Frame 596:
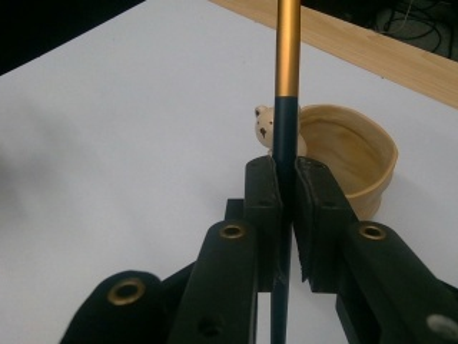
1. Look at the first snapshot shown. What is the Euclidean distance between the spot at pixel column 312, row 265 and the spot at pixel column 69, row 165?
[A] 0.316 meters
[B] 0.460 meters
A
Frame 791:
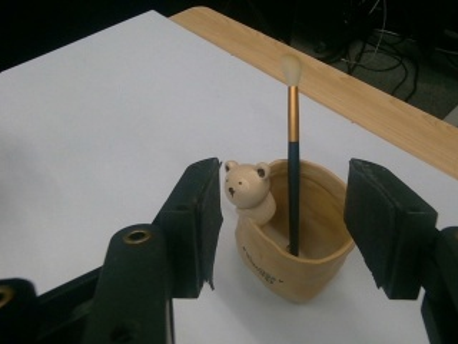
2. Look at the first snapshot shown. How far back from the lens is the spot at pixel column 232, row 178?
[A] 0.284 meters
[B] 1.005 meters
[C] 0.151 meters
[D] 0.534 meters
A
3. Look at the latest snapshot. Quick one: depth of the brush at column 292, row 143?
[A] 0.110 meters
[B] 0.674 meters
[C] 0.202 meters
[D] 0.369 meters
C
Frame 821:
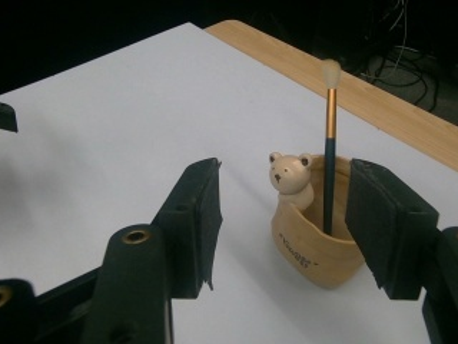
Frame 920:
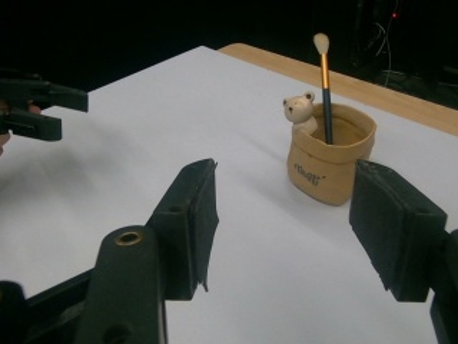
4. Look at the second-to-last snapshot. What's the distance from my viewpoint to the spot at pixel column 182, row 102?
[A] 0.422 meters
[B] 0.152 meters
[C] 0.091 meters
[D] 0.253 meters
A
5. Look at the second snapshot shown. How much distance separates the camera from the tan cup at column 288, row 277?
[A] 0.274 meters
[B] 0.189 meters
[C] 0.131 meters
B
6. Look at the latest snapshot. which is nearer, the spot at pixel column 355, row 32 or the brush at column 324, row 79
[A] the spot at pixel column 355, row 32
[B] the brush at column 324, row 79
B
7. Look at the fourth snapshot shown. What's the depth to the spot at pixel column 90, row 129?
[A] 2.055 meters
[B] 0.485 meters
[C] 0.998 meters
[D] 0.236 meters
B
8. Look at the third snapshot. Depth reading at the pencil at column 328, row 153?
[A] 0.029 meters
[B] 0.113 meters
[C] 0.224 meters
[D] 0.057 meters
C
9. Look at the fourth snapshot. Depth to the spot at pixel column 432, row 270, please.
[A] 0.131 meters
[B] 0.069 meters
B
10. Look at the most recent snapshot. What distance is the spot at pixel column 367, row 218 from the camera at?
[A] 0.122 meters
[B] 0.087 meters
B
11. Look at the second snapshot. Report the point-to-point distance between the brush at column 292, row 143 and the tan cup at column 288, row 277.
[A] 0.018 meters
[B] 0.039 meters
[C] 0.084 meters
C
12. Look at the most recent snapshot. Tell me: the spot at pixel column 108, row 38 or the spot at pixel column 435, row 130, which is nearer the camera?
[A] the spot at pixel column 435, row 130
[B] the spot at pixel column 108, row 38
A
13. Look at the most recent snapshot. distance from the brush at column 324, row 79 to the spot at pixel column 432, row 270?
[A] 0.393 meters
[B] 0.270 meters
B
